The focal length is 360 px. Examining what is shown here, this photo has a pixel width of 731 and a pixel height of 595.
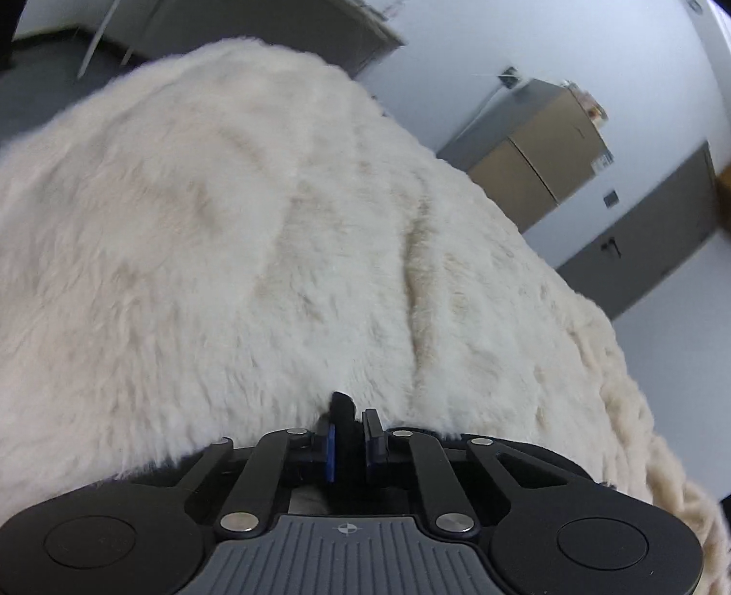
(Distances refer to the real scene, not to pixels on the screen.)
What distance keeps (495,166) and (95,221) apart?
4.428 ft

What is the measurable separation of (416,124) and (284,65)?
4.125 ft

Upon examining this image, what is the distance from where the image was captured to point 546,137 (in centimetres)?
113.8

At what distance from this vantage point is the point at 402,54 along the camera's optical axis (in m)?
1.27

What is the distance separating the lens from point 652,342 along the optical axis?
1.89m

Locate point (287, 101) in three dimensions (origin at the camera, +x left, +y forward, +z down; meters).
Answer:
(0.063, 0.273, -0.168)

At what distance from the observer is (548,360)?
16.98 inches

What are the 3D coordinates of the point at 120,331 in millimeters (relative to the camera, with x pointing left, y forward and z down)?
(65, 81, 8)

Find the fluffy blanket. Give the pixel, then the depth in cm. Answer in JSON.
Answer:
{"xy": [262, 254], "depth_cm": 14.8}

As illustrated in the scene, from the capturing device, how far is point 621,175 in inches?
63.05

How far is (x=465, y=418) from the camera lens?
0.21 metres

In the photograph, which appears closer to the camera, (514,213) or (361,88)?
(361,88)

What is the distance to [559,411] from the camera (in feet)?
1.17

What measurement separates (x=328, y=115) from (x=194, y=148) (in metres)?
0.26

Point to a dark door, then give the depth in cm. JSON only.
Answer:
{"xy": [650, 258], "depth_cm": 189.7}

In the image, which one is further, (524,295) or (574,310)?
(574,310)

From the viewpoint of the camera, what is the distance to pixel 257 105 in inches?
8.62

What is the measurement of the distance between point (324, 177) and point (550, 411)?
12.18 inches

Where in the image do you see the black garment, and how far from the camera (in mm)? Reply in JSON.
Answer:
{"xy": [341, 403], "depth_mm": 132}
